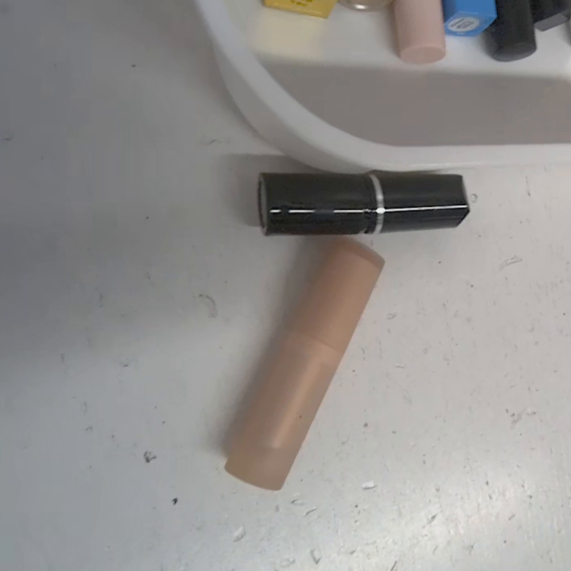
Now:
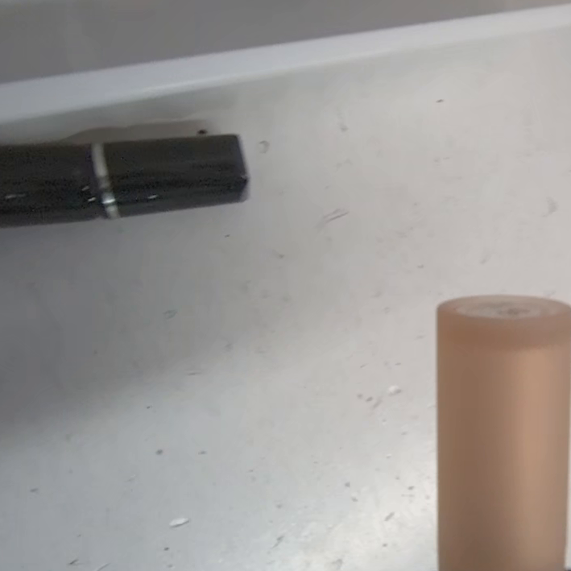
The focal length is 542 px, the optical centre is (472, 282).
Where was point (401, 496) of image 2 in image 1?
[523, 504]
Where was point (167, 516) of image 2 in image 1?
[361, 479]
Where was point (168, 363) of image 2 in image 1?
[384, 355]
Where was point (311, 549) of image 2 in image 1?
[454, 533]
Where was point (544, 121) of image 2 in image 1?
out of view
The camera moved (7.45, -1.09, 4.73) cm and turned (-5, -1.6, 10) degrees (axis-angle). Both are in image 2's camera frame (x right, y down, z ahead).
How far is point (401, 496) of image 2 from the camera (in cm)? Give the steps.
Same point in image 1: (523, 504)
Lens distortion: small, but non-square pixels can throw off triangulation
Depth by eye ≈ 21.7 cm
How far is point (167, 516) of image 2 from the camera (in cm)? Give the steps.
Same point in image 1: (361, 479)
Lens distortion: small, but non-square pixels can throw off triangulation
Depth by eye ≈ 17.8 cm
